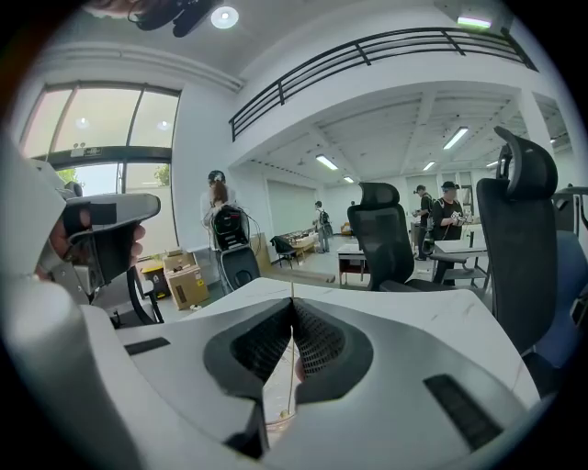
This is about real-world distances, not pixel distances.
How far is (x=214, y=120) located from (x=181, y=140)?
0.994 m

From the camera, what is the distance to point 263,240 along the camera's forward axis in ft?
11.522

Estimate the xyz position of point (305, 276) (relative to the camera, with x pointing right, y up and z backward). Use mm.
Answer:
(215, -873, -2626)

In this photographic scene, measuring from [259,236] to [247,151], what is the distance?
1932 mm

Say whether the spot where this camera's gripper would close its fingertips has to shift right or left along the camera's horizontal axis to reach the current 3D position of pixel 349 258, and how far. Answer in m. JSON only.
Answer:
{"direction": "right", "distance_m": 0.686}

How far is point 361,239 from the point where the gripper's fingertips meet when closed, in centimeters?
73.2

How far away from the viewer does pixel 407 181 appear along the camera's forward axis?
15.662 feet

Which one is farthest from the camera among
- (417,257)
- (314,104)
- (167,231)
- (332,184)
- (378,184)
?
(332,184)

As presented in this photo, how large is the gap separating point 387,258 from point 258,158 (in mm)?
3453

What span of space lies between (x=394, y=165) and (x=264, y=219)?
16.414 ft

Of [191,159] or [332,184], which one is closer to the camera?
[191,159]

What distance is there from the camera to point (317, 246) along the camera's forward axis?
4.289m

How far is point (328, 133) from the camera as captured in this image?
7.697 feet

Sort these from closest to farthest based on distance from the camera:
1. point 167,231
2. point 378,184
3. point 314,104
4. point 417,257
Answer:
point 378,184 < point 314,104 < point 167,231 < point 417,257

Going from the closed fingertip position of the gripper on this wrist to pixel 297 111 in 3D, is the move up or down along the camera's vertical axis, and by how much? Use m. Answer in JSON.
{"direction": "up", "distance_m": 1.776}

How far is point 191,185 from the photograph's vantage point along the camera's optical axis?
2.175m

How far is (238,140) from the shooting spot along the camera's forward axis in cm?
239.2

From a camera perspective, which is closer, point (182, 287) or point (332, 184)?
point (182, 287)

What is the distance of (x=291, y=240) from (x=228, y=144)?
10.066 ft

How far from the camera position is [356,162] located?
3.983 m

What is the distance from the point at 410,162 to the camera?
147.42 inches

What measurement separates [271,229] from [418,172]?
6.402m

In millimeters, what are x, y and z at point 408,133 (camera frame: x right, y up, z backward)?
(2457, 2133, -2094)

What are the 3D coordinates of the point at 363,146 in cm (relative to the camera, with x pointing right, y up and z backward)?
(170.1, 212.3, -289.5)

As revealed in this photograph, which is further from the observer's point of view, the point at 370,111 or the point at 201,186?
the point at 201,186

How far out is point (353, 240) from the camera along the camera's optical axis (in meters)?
5.024

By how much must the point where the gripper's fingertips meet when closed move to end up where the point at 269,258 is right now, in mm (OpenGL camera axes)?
(-654, -647, -3504)
